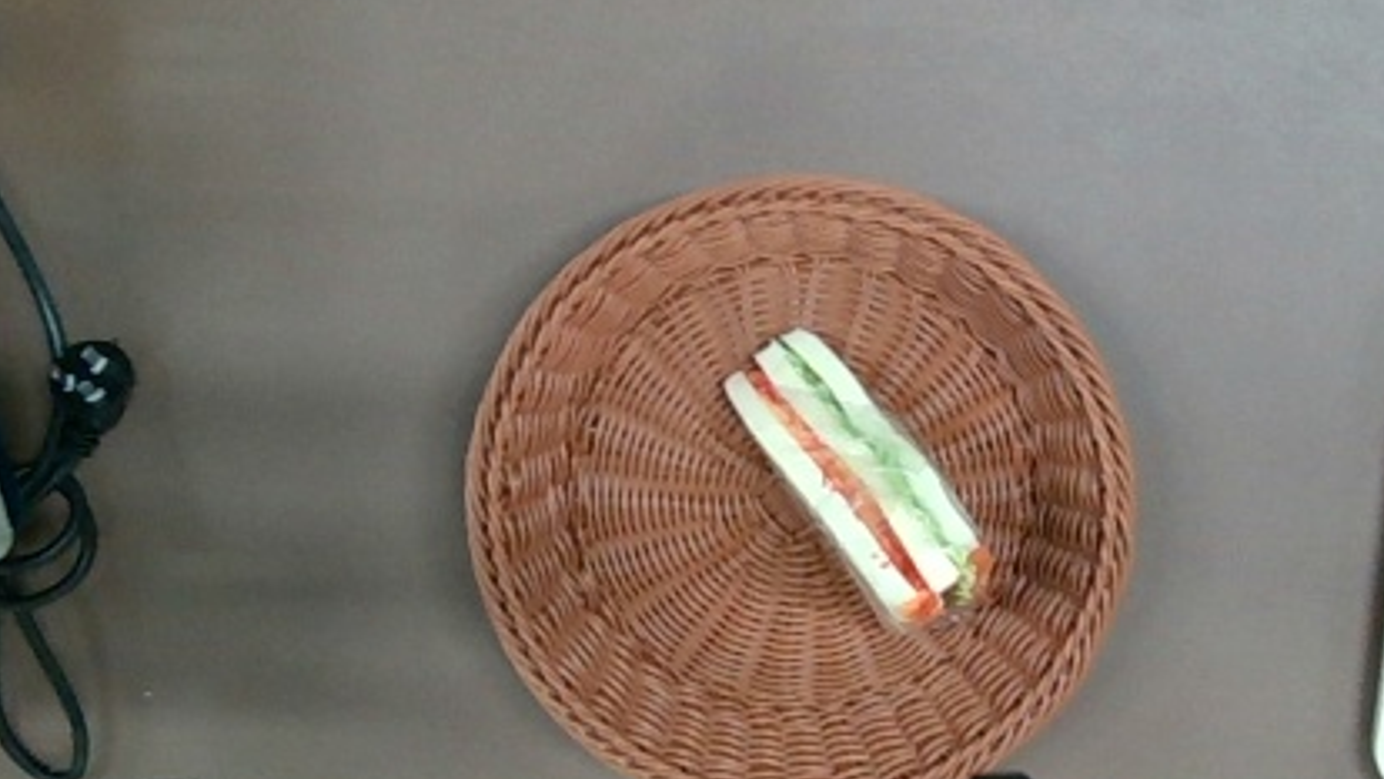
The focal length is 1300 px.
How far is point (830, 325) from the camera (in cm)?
59.9
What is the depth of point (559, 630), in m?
0.601
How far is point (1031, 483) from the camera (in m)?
0.605
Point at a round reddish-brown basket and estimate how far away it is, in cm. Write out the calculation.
Location: (623, 549)
Endpoints: (466, 499), (1131, 499)
Span in the image = 1131 - 466 = 665 px
Actual span ≈ 29.2 cm
Depth = focal length · actual span / span in the image = 1300 · 29.2 / 665 = 57.1 cm
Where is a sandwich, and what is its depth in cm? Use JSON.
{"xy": [854, 479], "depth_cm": 52.8}
